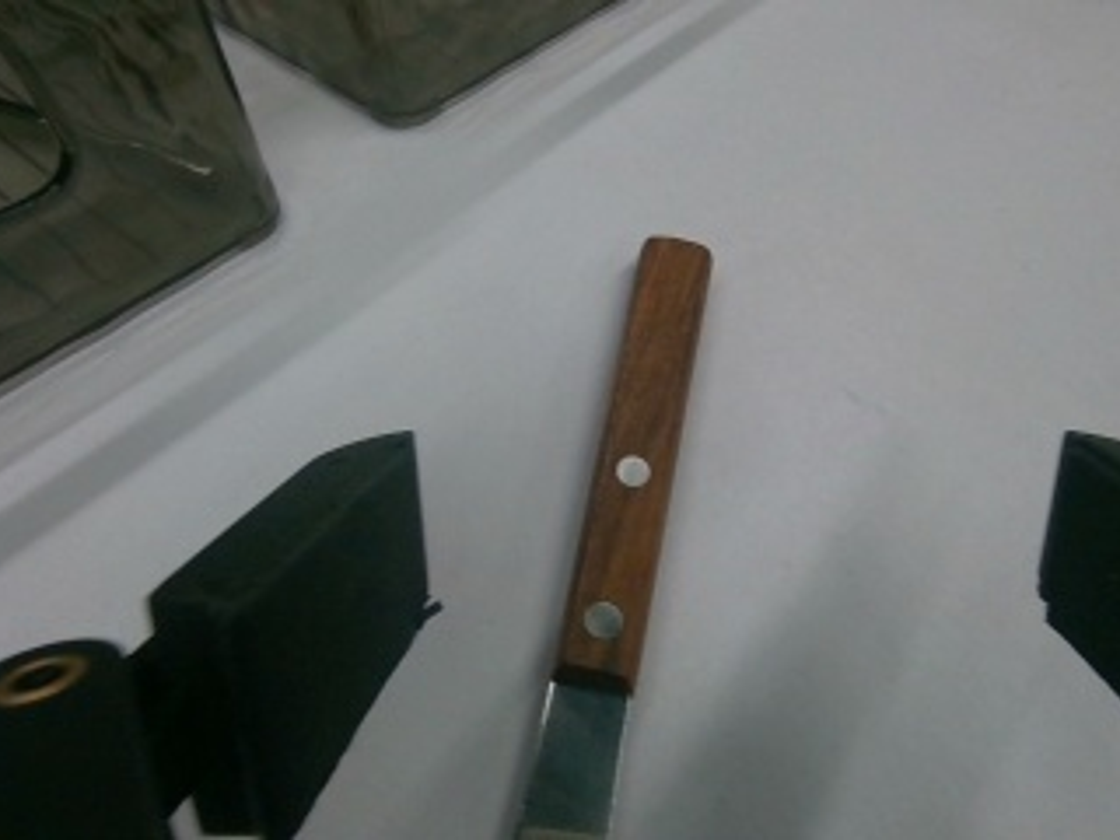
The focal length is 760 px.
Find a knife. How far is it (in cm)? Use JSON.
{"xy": [596, 673], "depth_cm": 11.6}
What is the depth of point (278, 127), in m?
0.192
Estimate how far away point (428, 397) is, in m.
0.153
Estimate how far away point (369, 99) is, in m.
0.192
